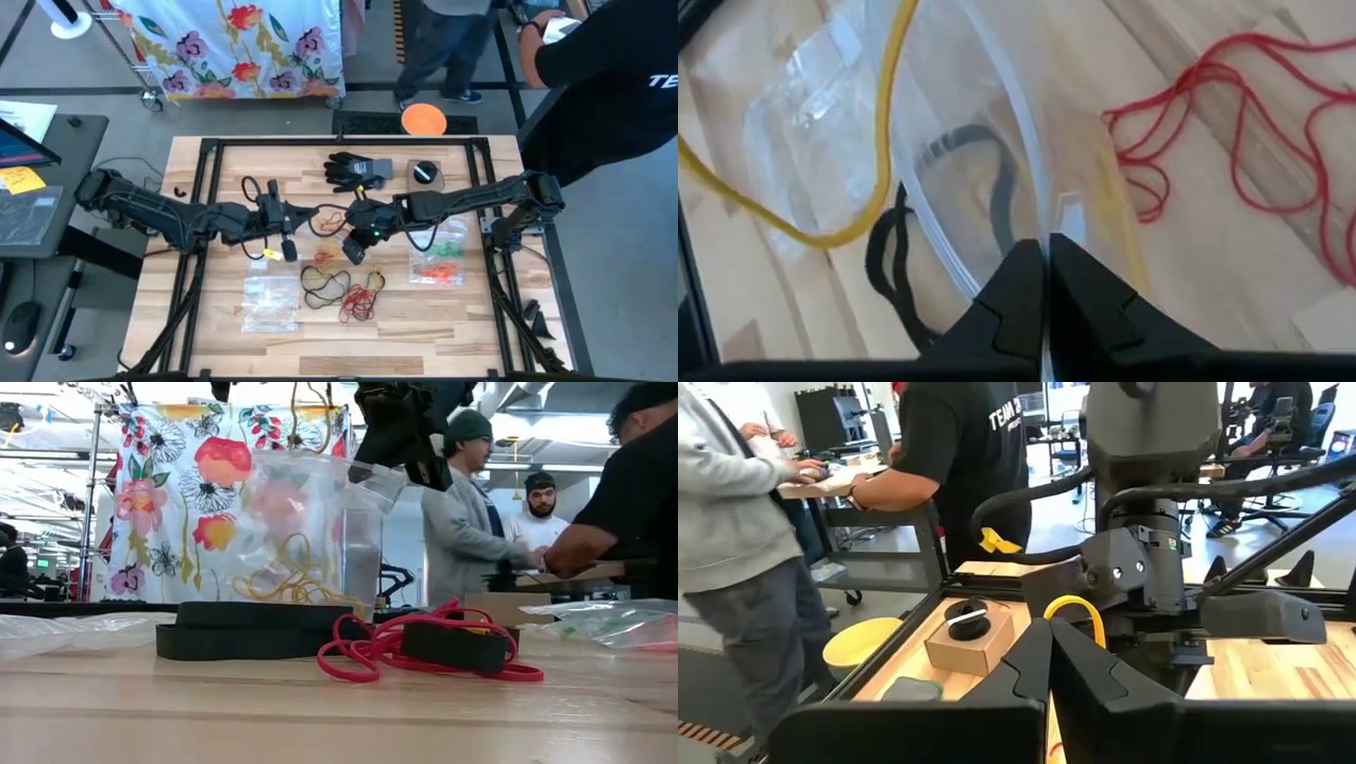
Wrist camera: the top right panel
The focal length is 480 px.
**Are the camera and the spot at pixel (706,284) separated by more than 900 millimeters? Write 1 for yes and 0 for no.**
0

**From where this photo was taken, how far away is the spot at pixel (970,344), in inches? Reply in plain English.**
In camera coordinates, the spot at pixel (970,344) has a depth of 2.4 inches.

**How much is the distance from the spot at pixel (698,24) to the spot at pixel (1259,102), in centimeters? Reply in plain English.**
The distance from the spot at pixel (698,24) to the spot at pixel (1259,102) is 50.2 centimeters.

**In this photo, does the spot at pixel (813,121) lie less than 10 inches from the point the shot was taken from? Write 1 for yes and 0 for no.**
0

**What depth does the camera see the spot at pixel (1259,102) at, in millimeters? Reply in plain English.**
The estimated depth of the spot at pixel (1259,102) from the camera is 235 millimeters.

